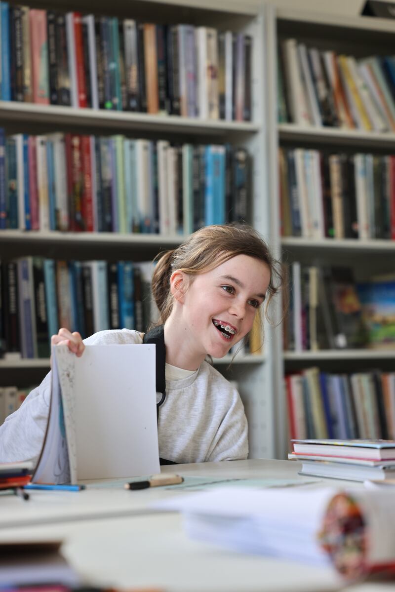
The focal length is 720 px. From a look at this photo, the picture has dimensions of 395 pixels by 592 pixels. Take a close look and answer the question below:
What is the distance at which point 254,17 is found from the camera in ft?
7.95

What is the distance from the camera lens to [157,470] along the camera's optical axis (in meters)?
1.24

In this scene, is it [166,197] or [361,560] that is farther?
[166,197]

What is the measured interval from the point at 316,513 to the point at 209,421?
1.05 metres

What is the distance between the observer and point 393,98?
8.68 feet

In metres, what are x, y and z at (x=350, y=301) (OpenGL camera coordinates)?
(0.55, -0.02, -2.59)

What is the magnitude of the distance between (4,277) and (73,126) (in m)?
0.66

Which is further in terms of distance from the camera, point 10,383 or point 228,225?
point 10,383

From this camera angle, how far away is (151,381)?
1.27m

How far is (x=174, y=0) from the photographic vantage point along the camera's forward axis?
2275 mm

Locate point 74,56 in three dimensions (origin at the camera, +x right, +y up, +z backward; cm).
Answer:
(-37, 73, -219)

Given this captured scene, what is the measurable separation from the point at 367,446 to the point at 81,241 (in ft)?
4.29

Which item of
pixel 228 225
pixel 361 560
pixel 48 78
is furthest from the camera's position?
pixel 48 78

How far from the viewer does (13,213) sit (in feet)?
6.93

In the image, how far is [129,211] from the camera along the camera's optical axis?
224cm

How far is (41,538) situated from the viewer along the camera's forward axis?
73cm

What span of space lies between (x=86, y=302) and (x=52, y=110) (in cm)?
58

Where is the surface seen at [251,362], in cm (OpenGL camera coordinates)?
(18, -22, -237)

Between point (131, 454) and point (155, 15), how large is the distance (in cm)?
179

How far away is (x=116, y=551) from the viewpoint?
67cm

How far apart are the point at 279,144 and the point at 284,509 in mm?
2247

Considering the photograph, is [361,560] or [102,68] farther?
[102,68]

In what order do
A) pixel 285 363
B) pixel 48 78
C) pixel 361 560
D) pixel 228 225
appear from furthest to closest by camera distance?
pixel 285 363 → pixel 48 78 → pixel 228 225 → pixel 361 560
